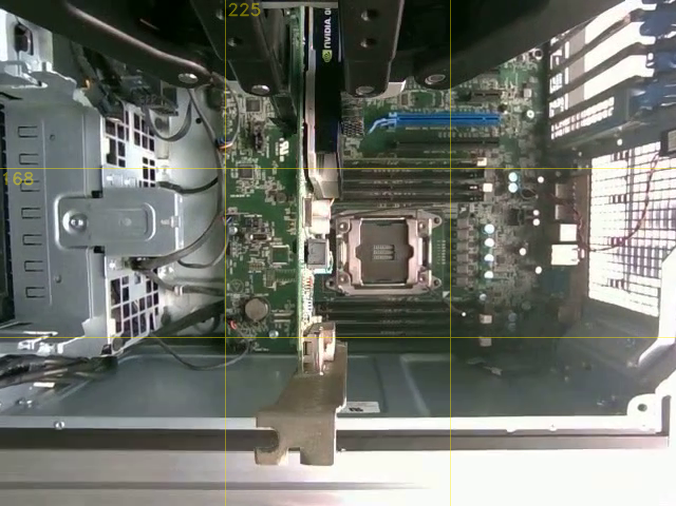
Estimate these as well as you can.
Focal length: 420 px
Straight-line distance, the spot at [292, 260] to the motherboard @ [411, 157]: 139 millimetres.
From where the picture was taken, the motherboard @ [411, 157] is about 364 millimetres away.
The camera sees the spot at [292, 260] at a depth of 373 millimetres.
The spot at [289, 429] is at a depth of 118 millimetres.
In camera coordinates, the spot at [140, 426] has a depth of 229 millimetres.
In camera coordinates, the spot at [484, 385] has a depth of 302 millimetres.
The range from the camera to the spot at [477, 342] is 366 millimetres.
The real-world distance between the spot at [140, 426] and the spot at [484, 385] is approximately 229 millimetres.
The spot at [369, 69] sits 95 millimetres from the camera.
